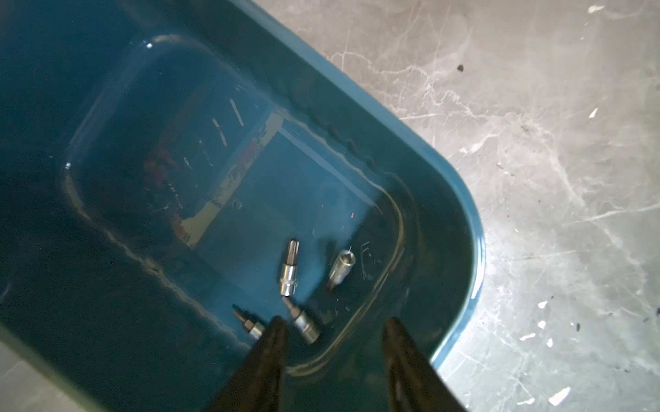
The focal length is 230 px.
(1) please estimate depth for point (469, 362)
[cm] Round it.
Solution: 16 centimetres
(2) Please tell me the depth of point (536, 118) as seen from the camera. [cm] Round it.
Solution: 16 centimetres
(3) What is the Euclidean distance between point (279, 71) and point (330, 105)? [cm] Round it.
Solution: 3 centimetres
